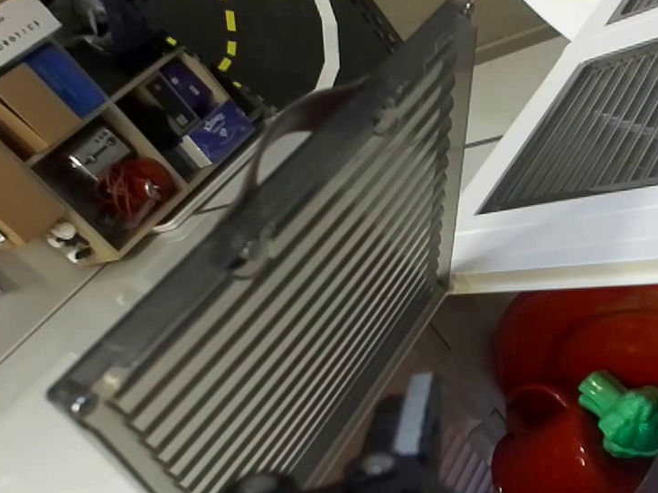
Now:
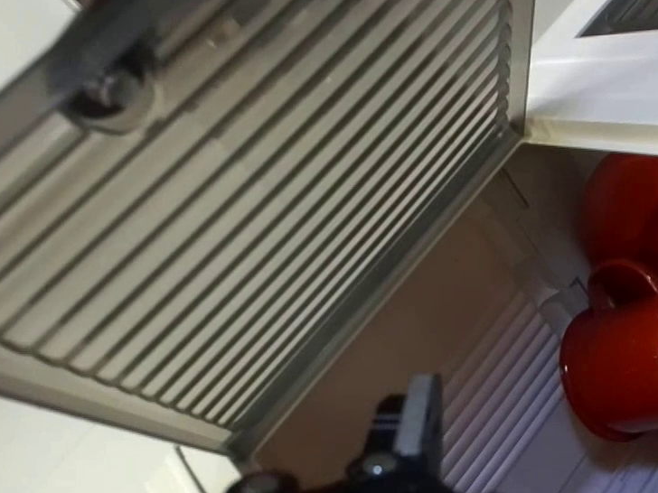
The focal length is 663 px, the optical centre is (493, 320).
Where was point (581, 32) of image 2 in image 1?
[478, 211]
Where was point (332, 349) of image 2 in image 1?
[308, 483]
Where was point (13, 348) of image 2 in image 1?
[146, 450]
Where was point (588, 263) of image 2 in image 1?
[503, 394]
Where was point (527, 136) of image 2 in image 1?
[451, 289]
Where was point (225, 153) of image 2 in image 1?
[281, 300]
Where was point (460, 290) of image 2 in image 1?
hidden
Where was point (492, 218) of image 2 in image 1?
[423, 362]
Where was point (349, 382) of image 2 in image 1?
out of view
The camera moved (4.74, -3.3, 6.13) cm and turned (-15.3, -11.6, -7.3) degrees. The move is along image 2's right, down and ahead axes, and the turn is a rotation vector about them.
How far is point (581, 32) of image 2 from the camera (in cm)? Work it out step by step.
Match in image 1: (478, 211)
Lens distortion: small
Corrected for the turn = (478, 211) rotated by (15.3, 11.6, 7.3) degrees = (646, 20)
Shift in x = 646 − 581 = 65 px
Pixels from centre = 646 − 493 = 153 px
Depth = (focal length × move right − pixels from centre × move ahead) ÷ shift = (663 × 4.74 − 153 × 6.13) ÷ 65 = (3142.62 − 937.89) ÷ 65 = 2204.73 ÷ 65 = 33.9 cm
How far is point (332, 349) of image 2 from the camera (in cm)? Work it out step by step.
Match in image 1: (308, 483)
Lens distortion: small
Corrected for the turn = (308, 483) rotated by (15.3, 11.6, 7.3) degrees = (443, 285)
Shift in x = 443 − 332 = 111 px
Pixels from centre = 443 − 493 = -50 px
Depth = (focal length × move right − pixels from centre × move ahead) ÷ shift = (663 × 4.74 − (-50) × 6.13) ÷ 111 = (3142.62 − (-306.5)) ÷ 111 = 3449.12 ÷ 111 = 31.1 cm
